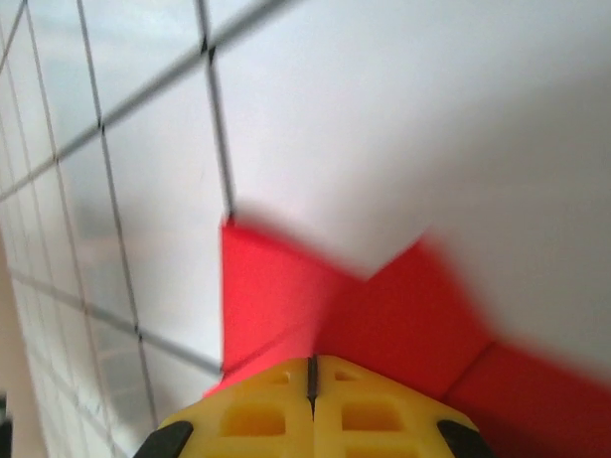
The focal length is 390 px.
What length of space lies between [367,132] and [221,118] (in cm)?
5.1

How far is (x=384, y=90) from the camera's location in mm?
72

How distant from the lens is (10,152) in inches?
15.16

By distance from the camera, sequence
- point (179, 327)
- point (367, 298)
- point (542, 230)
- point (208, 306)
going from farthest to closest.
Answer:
point (179, 327) → point (208, 306) → point (367, 298) → point (542, 230)

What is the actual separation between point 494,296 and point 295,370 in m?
0.042

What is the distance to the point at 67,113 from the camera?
221mm

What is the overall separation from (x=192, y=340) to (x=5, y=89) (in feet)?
1.125

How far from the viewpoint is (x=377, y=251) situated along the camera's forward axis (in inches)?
3.09

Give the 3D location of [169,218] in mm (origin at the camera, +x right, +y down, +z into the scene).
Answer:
(-50, -4, 145)

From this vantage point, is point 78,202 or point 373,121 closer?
point 373,121

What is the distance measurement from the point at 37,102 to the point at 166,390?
0.220m

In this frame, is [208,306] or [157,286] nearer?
[208,306]

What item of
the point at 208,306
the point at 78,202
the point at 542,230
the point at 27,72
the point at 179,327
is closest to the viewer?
the point at 542,230

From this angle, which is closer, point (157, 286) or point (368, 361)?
point (368, 361)

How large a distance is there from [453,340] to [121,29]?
0.158 m

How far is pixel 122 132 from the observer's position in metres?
0.165

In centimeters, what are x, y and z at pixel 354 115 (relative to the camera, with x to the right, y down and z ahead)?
(1.0, -2.2, 7.7)

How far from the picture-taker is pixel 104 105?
17.5 centimetres

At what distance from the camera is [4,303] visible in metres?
0.580

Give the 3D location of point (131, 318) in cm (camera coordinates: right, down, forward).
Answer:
(-8.7, 4.5, 19.6)

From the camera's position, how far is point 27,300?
1.555 feet

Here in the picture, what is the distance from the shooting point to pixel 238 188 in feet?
0.360

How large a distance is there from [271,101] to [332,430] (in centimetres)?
7.1
